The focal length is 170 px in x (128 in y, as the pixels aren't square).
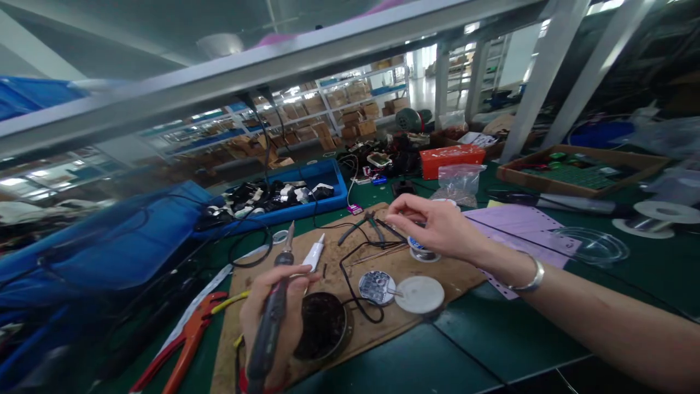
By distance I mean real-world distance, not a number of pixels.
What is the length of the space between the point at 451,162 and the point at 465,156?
4.1 cm

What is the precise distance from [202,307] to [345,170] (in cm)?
68.5

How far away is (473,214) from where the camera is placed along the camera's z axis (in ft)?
1.36

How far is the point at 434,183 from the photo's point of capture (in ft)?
1.87

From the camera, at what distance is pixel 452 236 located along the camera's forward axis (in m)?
0.18

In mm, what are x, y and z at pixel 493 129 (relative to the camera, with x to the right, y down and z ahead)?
(477, -294, 572)

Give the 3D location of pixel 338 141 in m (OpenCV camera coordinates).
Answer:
(-0.284, -1.601, 3.807)

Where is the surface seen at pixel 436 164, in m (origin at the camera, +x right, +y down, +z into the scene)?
(0.264, -0.126, 0.525)

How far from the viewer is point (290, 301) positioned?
0.18 m

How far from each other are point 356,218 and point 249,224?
0.34m

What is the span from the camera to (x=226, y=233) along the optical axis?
50.8 cm

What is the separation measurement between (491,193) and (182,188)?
3.149ft

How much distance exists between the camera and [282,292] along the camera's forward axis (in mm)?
185

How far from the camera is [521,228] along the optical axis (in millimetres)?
355

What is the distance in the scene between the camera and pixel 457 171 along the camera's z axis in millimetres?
507

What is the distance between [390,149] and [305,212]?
46.0cm

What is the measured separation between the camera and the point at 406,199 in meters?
0.20

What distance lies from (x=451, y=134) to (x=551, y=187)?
43.2 cm
